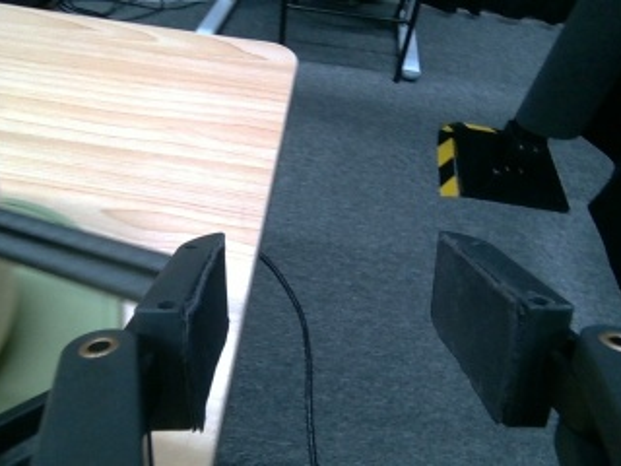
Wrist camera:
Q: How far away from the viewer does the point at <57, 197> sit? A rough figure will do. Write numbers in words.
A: Twenty-one centimetres
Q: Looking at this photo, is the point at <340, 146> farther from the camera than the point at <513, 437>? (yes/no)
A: Yes
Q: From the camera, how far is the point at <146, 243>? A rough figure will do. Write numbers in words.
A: Twenty centimetres
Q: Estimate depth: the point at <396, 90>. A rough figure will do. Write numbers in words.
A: One hundred fifty centimetres
